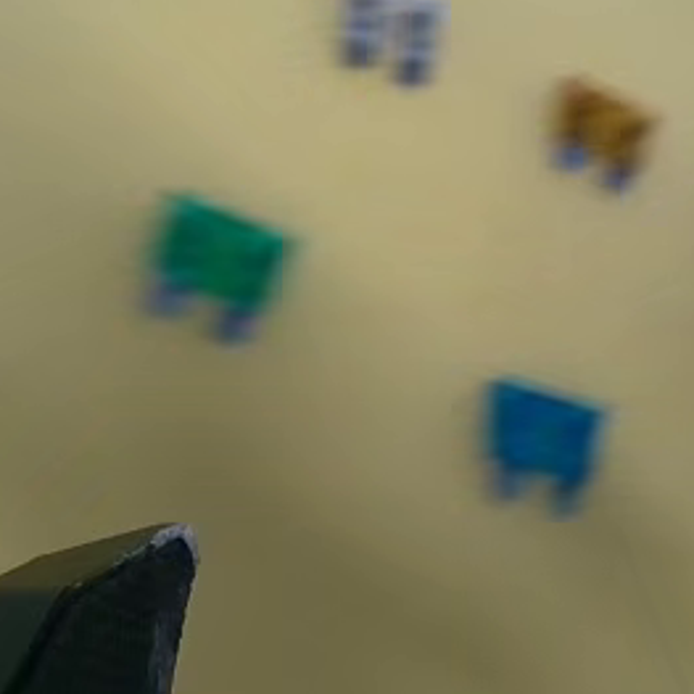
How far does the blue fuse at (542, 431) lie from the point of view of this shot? 16.4 cm
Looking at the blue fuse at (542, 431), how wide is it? 1.9 cm
